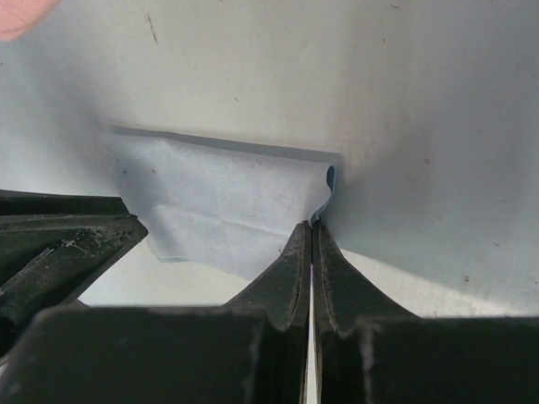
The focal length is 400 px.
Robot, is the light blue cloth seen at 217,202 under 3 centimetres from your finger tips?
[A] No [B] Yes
A
